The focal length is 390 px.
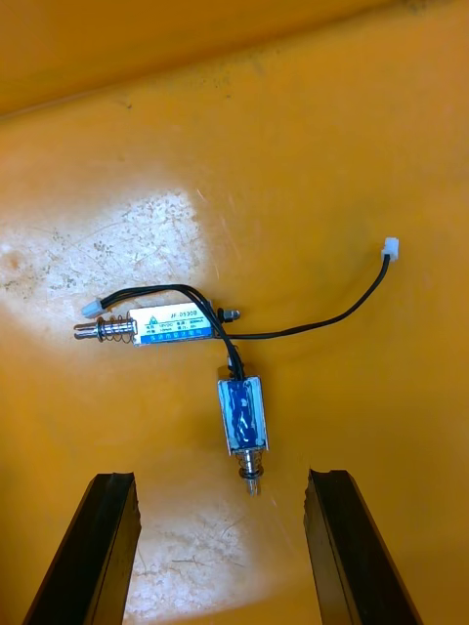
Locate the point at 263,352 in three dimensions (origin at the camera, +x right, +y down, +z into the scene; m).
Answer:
(0.015, 0.019, 0.152)

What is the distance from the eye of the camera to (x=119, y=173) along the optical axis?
14.8 centimetres

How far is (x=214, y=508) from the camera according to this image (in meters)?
0.157

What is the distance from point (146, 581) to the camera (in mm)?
160

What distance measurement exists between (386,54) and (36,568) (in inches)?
9.87

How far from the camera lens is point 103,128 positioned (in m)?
0.147

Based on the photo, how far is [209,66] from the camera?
5.71 inches

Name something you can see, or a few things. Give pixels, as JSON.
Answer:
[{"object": "thin black cable", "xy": [322, 322]}]

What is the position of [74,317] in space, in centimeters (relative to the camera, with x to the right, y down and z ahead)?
(-6.0, 0.6, 15.2)

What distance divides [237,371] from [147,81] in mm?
115

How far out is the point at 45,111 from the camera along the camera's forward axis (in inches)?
5.78

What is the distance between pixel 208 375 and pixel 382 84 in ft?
0.430

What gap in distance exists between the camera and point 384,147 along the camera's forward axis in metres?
0.147

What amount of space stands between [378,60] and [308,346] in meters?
0.113

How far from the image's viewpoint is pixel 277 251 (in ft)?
0.491
